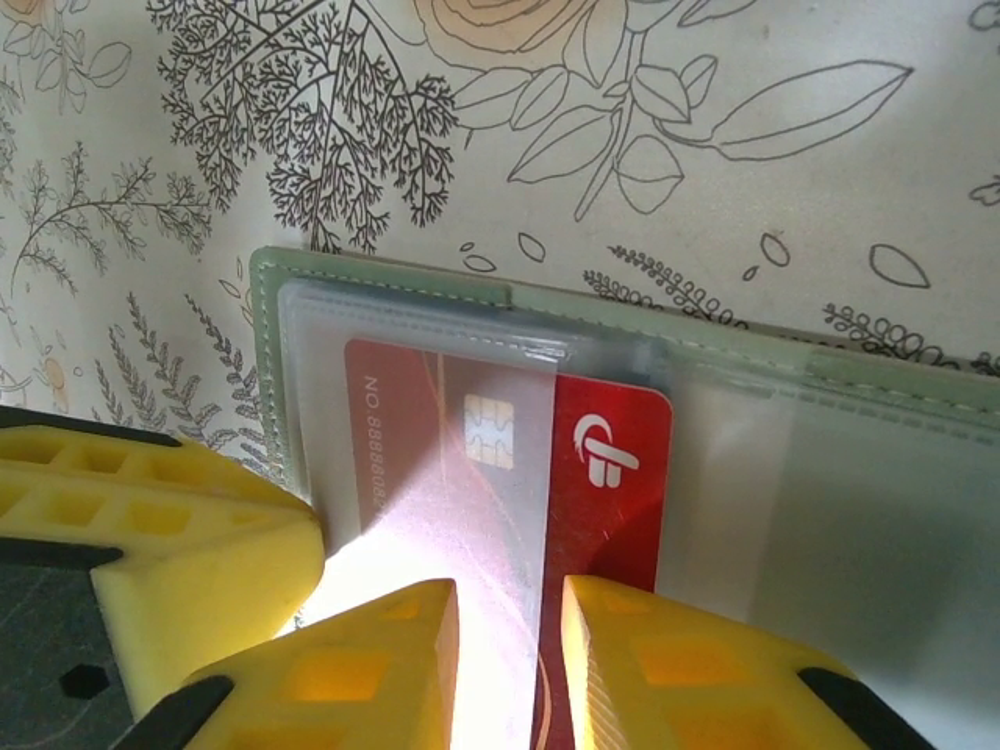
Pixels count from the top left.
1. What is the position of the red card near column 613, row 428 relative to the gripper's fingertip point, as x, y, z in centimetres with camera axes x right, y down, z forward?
[1.3, -2.8, -1.1]
